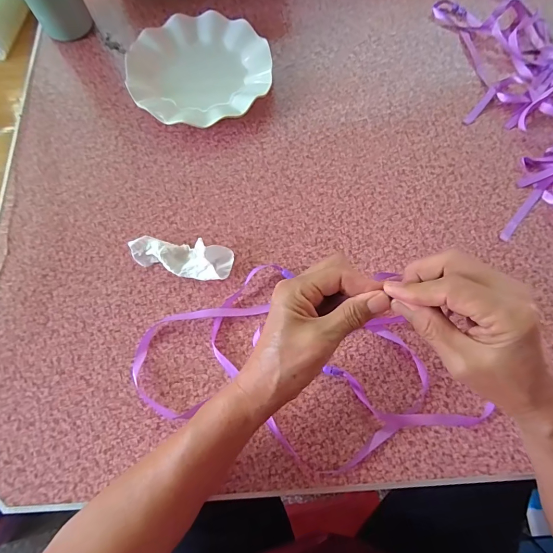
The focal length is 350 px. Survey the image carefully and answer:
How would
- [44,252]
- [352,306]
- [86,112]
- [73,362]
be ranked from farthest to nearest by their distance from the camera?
[86,112] > [44,252] > [73,362] > [352,306]

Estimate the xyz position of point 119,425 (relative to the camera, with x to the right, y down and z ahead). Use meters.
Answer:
(-0.150, 0.143, 0.346)

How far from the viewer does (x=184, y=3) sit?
525 millimetres

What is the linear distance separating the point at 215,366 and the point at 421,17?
0.568m

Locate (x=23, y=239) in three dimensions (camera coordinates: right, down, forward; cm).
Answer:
(-28.1, -4.0, 40.6)

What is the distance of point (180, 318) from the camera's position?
0.376 m

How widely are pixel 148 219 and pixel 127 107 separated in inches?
6.55

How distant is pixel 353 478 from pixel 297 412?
0.077m

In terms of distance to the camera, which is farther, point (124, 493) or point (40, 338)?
point (40, 338)

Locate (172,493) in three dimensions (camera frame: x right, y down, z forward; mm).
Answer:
(-77, 161, 264)

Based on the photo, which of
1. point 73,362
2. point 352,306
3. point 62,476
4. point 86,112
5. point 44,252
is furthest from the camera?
point 86,112

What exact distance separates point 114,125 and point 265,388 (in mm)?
392

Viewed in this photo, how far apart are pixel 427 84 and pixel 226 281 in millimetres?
377

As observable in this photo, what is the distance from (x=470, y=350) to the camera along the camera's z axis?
0.230m

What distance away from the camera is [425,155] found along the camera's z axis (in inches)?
17.17

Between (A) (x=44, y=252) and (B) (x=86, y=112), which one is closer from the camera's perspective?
(A) (x=44, y=252)

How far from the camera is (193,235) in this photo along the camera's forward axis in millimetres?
410

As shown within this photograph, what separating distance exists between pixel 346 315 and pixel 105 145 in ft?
1.238

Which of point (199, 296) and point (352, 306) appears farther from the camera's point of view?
point (199, 296)

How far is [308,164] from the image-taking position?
0.437m

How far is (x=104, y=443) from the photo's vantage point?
0.341m

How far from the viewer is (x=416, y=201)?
16.41 inches

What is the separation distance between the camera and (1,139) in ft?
1.675
